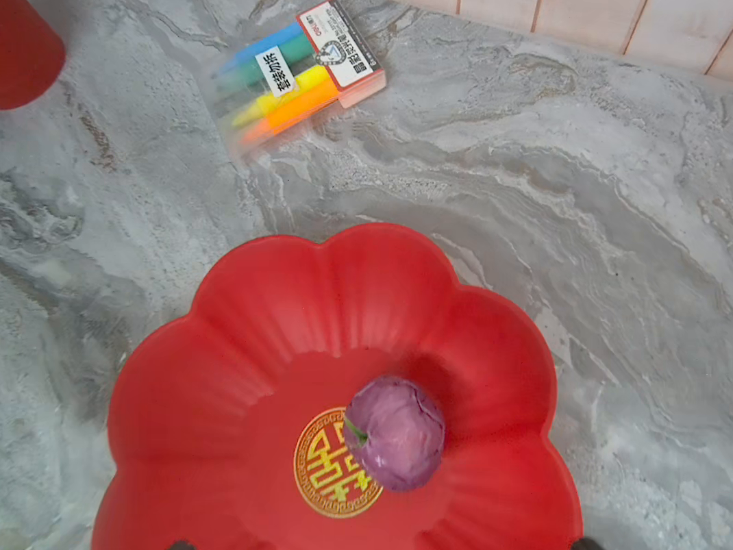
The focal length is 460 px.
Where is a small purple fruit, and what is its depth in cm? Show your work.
Location: (394, 432)
Opposite edges: (360, 391), (432, 474)
Size in the image = sqrt((432 - 360)^2 + (474 - 391)^2) = 110 px
Actual size: about 5.6 cm
Distance from the camera = focal length * actual size / size in the image = 460 * 5.6 / 110 = 23.4 cm
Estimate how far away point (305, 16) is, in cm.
39.5
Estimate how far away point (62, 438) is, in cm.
31.8
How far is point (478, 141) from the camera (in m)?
0.35
